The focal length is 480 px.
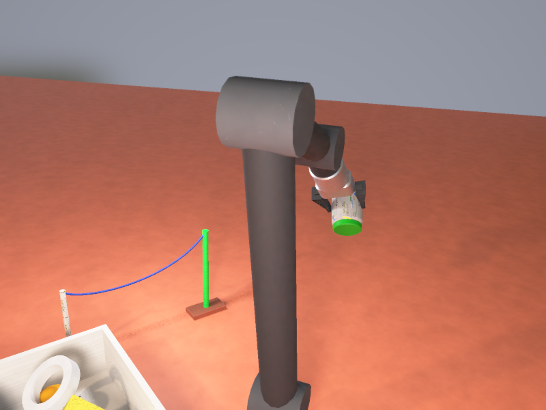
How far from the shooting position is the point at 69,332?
1.132 meters

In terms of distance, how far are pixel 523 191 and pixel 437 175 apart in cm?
43.2

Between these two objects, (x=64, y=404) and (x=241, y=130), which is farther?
(x=64, y=404)

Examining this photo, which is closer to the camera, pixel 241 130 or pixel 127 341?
pixel 241 130

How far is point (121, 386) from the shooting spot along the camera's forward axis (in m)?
1.035

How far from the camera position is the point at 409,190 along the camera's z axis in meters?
2.407

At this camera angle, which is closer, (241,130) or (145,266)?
(241,130)

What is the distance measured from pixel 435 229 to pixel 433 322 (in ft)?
2.259

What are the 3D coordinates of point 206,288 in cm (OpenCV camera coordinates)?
(-18.5, 23.0, 132.9)

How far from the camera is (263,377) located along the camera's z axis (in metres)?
0.809

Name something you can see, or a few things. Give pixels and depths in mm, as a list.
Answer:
- jar (347, 215): 1143 mm

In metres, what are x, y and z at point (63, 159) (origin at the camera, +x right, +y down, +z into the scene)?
(-1.152, -0.250, 2.634)

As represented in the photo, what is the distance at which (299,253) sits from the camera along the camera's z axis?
172.0cm

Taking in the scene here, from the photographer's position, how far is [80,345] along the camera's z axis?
105.6 centimetres

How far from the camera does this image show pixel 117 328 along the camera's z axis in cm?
127.3

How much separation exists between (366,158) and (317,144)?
2202 mm

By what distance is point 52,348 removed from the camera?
101.8cm

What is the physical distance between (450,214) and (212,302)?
1.245m
